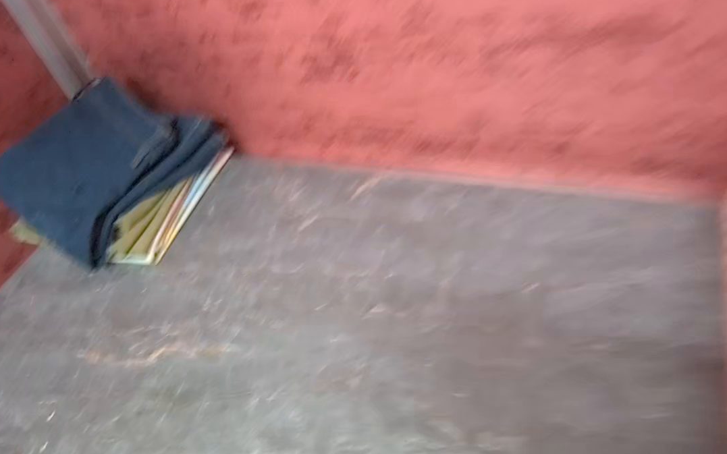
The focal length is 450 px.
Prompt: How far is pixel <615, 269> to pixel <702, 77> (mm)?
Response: 139

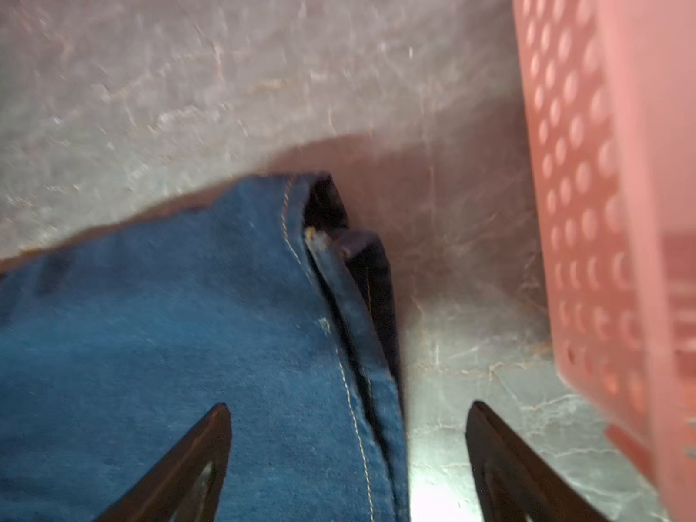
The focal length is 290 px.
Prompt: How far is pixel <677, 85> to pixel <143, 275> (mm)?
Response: 276

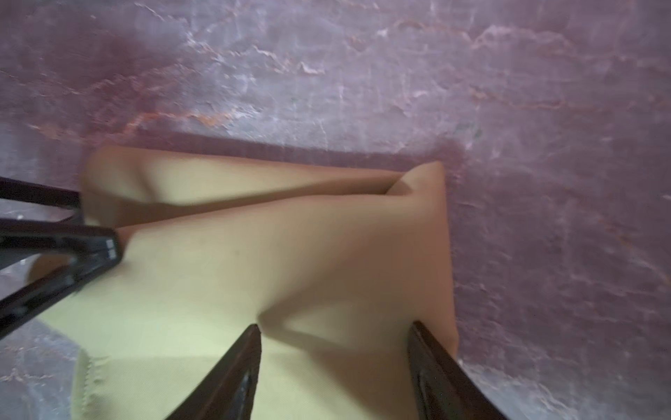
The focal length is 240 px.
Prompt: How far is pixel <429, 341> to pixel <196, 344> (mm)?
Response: 101

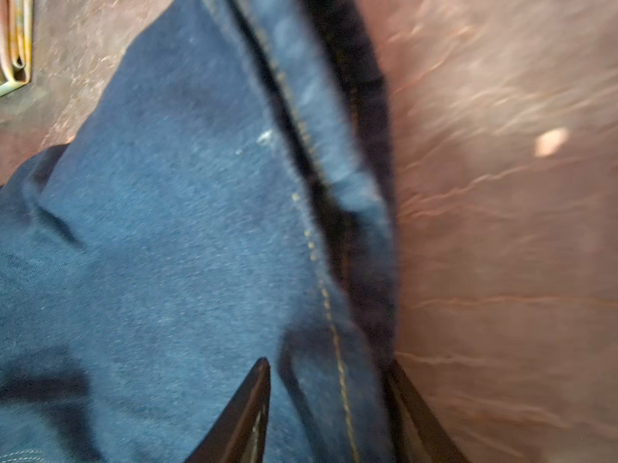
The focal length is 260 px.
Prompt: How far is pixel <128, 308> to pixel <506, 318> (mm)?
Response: 162

